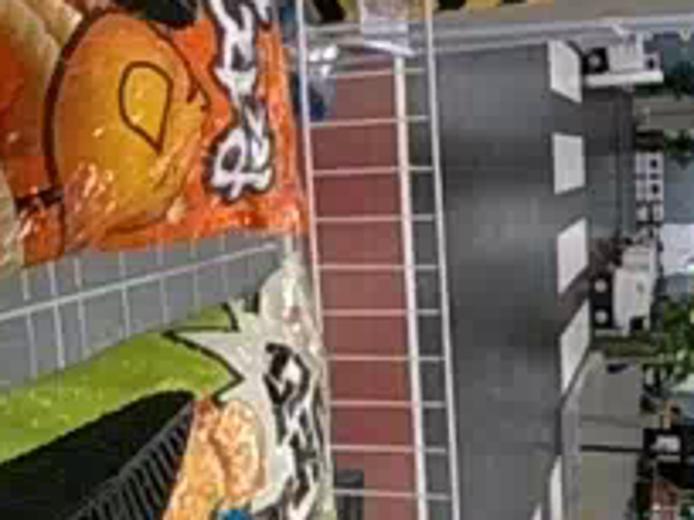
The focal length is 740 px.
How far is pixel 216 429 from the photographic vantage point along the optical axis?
0.997 feet

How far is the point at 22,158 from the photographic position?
20.5 cm

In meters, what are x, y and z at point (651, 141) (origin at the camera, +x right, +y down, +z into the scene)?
(4.711, -1.836, 10.742)

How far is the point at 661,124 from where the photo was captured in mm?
10641

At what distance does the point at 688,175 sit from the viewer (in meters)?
10.566

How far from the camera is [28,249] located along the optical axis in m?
0.214

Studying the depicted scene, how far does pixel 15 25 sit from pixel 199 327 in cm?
16.5

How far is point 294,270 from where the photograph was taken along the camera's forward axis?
1.331 feet

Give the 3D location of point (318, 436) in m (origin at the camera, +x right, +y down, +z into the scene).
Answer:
(-0.012, 0.088, 0.384)

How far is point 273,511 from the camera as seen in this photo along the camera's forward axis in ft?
1.116

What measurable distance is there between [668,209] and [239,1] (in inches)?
457.56

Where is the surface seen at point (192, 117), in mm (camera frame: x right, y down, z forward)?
(-51, -49, 262)

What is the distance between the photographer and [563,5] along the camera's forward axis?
190.1 centimetres

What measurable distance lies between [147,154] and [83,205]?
28mm

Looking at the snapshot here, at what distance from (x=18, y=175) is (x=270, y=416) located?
169mm

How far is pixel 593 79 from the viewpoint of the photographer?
8418mm
